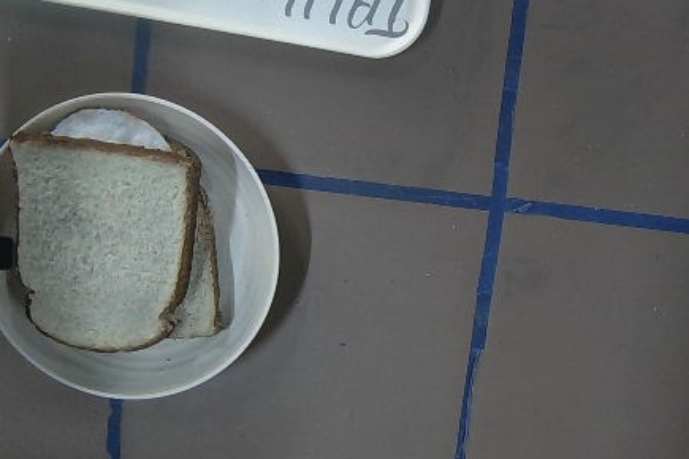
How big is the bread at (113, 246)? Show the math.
True size ≈ 10.4 cm
Opposite edges: (18, 237), (192, 254)
Size in the image = √((192 - 18)² + (254 - 237)²) = 175 px
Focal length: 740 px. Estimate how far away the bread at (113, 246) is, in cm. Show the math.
Distance = focal length · true size / size in the image = 740 · 10.4 / 175 = 44.0 cm
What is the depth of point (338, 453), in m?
0.52
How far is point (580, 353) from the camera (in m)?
0.51
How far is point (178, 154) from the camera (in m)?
0.46
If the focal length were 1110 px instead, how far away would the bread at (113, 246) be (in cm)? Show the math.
Distance = focal length · true size / size in the image = 1110 · 10.4 / 175 = 66.0 cm
